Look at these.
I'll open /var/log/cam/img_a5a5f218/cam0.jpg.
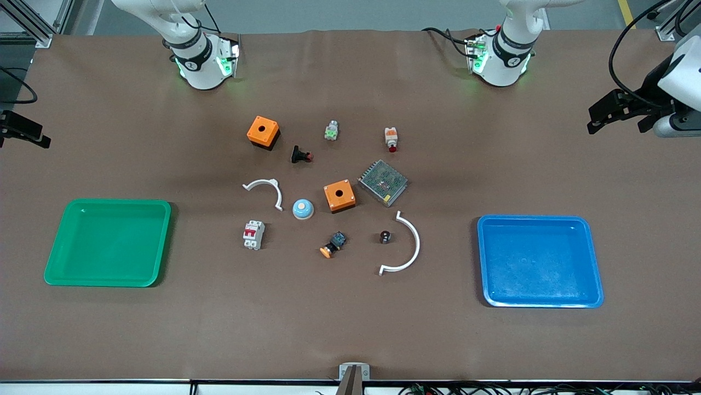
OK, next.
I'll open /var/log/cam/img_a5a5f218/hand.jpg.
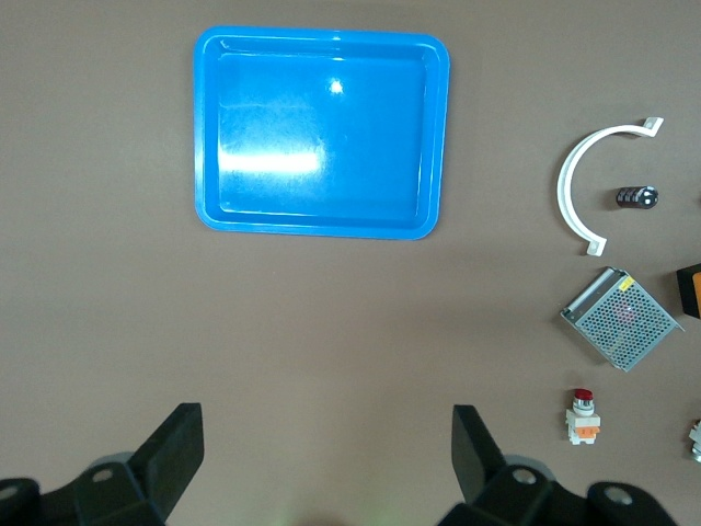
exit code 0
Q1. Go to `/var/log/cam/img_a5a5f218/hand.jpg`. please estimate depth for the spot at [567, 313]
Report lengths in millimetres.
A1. ~614 mm

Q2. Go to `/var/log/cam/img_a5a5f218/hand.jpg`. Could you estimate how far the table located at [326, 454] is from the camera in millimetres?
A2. ~671 mm

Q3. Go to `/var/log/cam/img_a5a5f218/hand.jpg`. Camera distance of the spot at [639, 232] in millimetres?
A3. ~607 mm

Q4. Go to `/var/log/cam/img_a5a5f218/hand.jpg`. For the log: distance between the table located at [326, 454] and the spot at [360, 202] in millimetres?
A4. ~399 mm

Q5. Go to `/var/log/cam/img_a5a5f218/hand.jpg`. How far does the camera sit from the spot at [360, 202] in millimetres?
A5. ~604 mm

